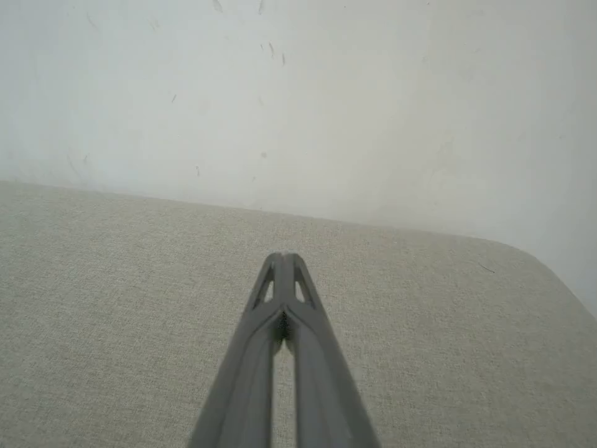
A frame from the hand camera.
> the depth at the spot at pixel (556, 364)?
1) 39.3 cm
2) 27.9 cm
2
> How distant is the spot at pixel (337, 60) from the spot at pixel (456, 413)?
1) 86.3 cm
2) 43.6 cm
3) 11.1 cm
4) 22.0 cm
2
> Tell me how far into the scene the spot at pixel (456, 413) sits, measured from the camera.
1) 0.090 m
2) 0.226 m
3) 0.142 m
2
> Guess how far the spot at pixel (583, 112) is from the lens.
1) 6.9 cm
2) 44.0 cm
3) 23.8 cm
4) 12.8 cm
2
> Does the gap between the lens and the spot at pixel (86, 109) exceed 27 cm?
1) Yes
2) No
1
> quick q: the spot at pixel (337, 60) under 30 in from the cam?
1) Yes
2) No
1
